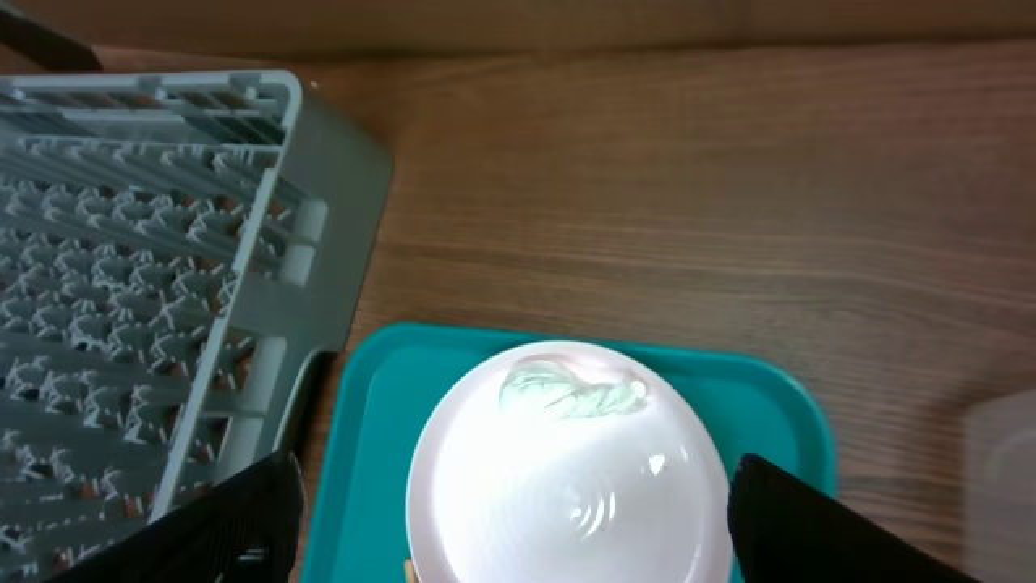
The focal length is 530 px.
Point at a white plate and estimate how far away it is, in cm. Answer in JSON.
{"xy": [567, 501], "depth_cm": 30.7}
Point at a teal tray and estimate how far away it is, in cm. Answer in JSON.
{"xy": [756, 410], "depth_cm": 29.3}
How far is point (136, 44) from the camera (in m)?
0.538
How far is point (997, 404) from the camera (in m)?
0.261
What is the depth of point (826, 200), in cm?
31.2
